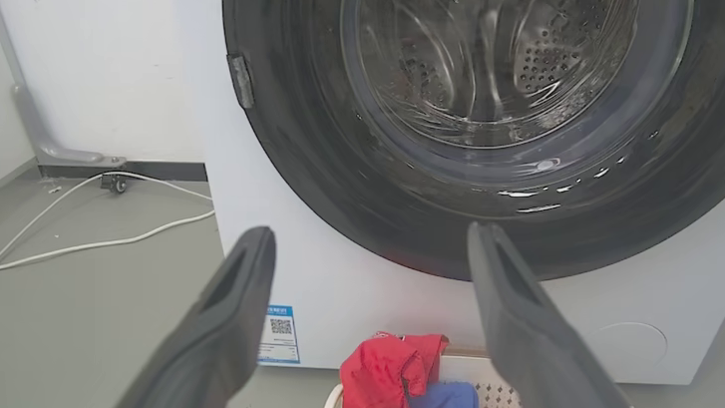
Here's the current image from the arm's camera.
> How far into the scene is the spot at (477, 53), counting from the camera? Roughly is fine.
0.48 meters
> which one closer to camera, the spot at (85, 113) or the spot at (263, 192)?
the spot at (263, 192)
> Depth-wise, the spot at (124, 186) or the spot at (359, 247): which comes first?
the spot at (359, 247)
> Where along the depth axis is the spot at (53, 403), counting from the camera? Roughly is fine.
0.70 meters
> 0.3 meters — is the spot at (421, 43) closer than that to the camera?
no
